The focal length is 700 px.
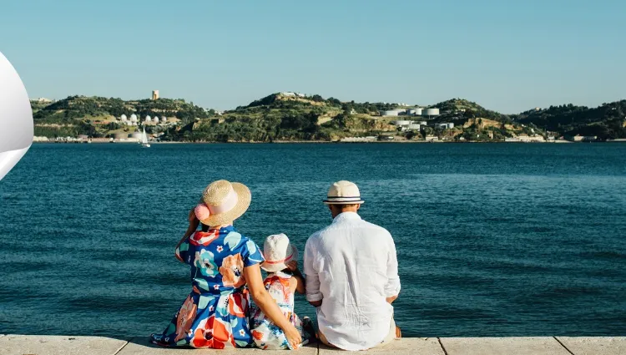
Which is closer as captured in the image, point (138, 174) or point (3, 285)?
point (3, 285)

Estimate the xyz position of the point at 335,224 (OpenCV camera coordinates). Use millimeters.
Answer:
(165, 348, 5215)

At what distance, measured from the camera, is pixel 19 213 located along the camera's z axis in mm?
32812

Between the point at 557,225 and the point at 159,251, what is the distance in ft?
53.0

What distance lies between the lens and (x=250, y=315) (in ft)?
18.2

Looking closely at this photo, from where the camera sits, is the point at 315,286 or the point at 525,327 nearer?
the point at 315,286

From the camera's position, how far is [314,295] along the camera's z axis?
5.45 metres

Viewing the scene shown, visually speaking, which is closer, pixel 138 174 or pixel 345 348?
pixel 345 348

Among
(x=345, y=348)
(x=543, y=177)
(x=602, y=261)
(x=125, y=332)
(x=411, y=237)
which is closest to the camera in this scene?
(x=345, y=348)

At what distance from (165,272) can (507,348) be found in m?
13.1

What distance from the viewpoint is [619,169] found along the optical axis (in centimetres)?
7944

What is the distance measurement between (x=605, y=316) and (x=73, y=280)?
39.0 feet

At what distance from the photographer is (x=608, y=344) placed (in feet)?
18.1

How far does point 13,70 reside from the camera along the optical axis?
8.05 ft

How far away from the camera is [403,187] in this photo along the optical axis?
5097 cm

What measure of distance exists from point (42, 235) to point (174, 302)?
12.7 metres

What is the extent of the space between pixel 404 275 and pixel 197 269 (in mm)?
12712

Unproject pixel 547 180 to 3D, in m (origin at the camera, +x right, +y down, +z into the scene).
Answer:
(20.23, 0.22, 60.34)

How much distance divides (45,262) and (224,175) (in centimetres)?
5065

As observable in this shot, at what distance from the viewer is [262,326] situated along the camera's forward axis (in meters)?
5.40

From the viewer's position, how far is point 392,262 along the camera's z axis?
5.29 metres

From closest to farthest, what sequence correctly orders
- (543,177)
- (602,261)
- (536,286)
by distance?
(536,286) < (602,261) < (543,177)

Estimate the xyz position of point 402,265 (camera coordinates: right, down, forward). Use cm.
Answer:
(241, 236, 1884)
